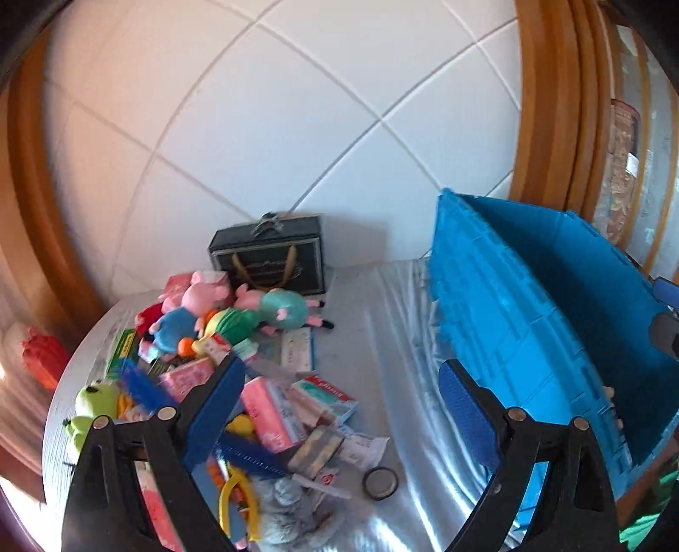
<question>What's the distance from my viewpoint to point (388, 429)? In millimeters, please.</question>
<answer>388 mm</answer>
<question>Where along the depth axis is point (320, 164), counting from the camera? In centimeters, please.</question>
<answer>59.9 cm</answer>
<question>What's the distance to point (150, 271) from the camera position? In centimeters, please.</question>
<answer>67.7 cm</answer>
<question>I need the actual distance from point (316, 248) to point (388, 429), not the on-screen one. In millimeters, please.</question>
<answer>413 mm</answer>
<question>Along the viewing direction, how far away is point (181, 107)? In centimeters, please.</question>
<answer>43.6 cm</answer>
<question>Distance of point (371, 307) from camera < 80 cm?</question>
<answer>yes</answer>
